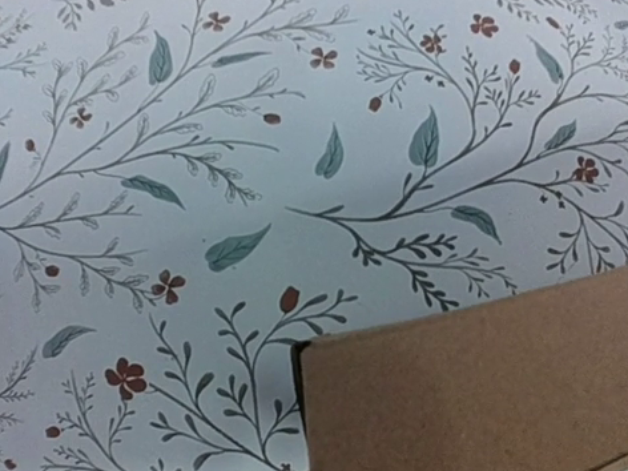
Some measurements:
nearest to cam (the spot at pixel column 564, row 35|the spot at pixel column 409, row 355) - the spot at pixel column 409, row 355
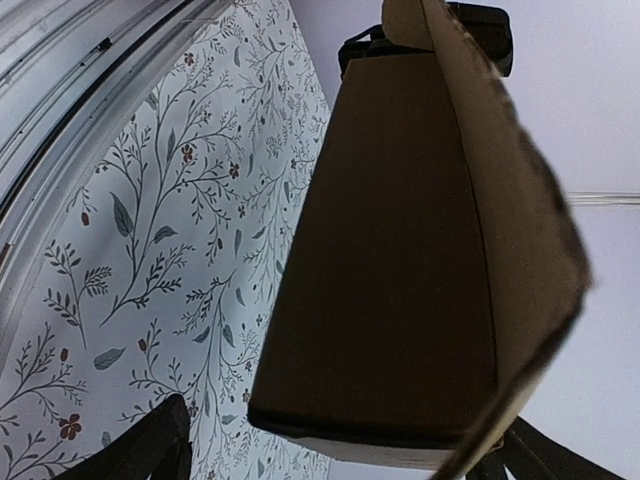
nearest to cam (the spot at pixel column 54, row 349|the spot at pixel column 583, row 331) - the spot at pixel column 54, row 349
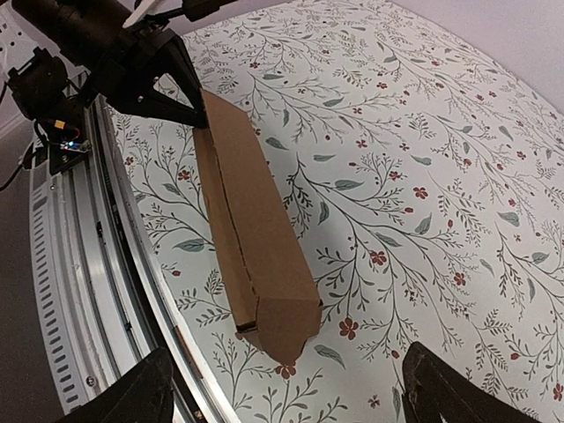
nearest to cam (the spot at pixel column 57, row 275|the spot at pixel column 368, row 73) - the spot at pixel column 57, row 275
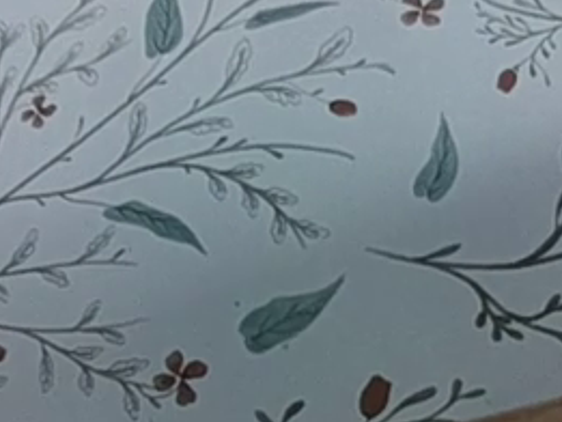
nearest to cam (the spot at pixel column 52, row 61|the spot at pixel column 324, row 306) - the spot at pixel column 324, row 306
